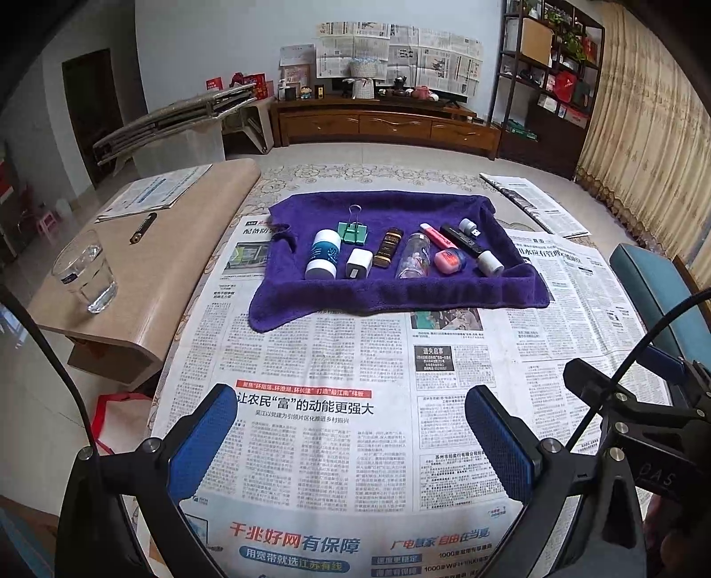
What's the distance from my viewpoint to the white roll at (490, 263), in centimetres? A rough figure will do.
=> 33cm.
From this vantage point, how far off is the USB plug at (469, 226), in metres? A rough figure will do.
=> 0.39m.
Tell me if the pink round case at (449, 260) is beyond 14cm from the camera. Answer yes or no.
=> Yes.
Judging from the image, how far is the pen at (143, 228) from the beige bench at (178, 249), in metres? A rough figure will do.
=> 0.12m.
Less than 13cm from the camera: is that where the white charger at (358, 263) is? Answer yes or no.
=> No.
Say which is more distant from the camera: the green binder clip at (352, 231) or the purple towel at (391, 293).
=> The green binder clip.
